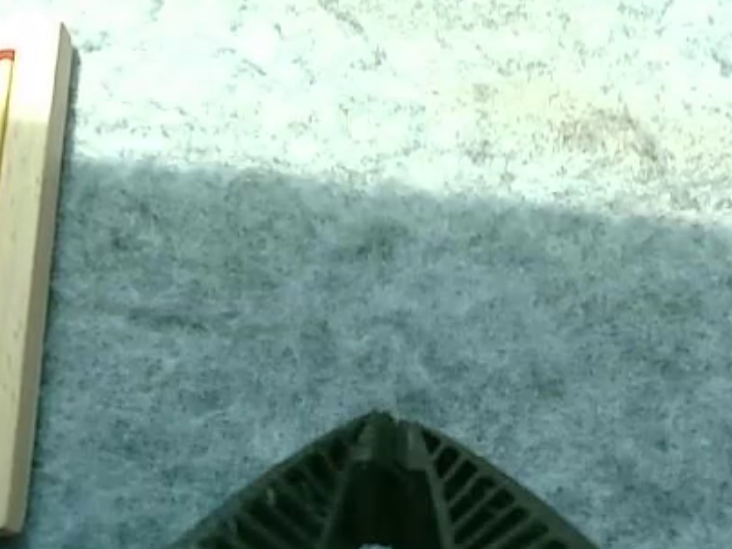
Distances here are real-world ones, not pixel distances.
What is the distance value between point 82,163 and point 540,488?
126 millimetres

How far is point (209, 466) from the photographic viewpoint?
16.5 cm

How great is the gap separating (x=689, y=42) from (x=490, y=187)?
0.070m

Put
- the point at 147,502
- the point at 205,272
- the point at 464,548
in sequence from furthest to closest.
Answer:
the point at 205,272
the point at 147,502
the point at 464,548

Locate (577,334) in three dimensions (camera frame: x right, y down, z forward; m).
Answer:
(0.045, 0.013, 0.173)

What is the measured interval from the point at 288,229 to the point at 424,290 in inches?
1.34

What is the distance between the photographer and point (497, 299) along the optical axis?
177mm

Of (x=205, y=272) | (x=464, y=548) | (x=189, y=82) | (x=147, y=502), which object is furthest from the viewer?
(x=189, y=82)

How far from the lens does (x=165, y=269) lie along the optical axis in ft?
0.603

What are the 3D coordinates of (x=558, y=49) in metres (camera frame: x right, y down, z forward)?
(0.049, -0.058, 0.206)

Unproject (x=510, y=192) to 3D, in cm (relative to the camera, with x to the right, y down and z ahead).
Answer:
(3.4, -1.9, 18.8)

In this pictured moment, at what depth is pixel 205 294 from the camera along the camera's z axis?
181mm

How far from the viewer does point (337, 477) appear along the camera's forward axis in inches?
4.36

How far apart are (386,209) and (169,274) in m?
0.050

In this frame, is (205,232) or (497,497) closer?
(497,497)

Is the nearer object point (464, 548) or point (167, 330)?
point (464, 548)

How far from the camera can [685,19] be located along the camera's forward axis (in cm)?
20.9

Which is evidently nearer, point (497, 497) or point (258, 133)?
point (497, 497)

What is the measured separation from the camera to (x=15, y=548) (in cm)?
16.0

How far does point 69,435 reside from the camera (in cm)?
16.9

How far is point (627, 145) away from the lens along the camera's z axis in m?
0.193

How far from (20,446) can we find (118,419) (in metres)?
0.018
